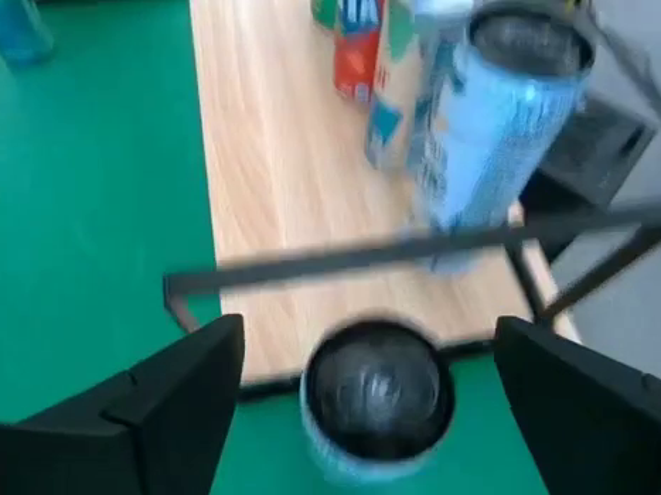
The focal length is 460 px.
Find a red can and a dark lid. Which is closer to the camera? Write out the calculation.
Red can: pixel (360, 27), depth ≈ 31.4 cm
Dark lid: pixel (378, 382), depth ≈ 16.0 cm
Depths: 16.0 < 31.4
Closer: dark lid
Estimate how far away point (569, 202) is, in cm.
77.5
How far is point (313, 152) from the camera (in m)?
0.354
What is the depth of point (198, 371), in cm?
7.8
